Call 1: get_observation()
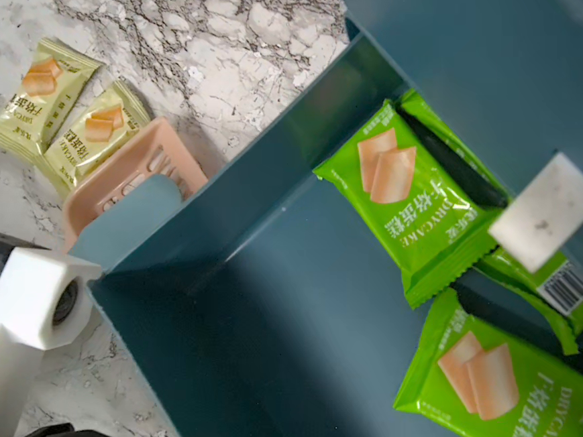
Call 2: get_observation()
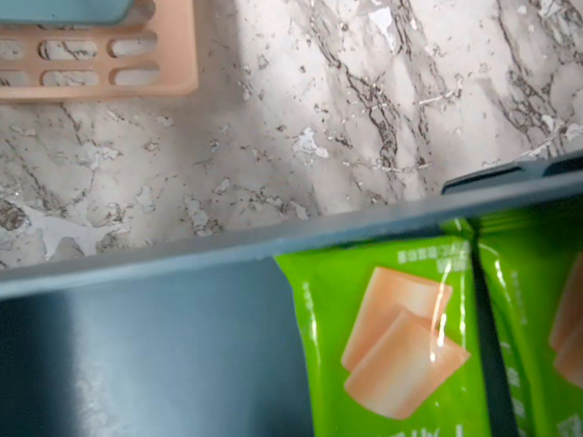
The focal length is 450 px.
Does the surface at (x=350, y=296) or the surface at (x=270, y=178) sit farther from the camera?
The surface at (x=270, y=178)
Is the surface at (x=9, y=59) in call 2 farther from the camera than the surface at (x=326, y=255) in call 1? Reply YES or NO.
NO
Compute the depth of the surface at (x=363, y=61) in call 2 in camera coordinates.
7.6 in
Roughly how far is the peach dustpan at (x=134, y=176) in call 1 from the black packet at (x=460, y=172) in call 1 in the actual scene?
9.5 in
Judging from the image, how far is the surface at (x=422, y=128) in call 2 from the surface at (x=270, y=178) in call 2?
2.7 in
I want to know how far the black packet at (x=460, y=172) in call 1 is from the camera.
8.0 in
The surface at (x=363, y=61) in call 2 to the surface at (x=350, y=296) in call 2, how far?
4.7 in
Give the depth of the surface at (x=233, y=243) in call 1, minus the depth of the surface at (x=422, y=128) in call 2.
1.6 in
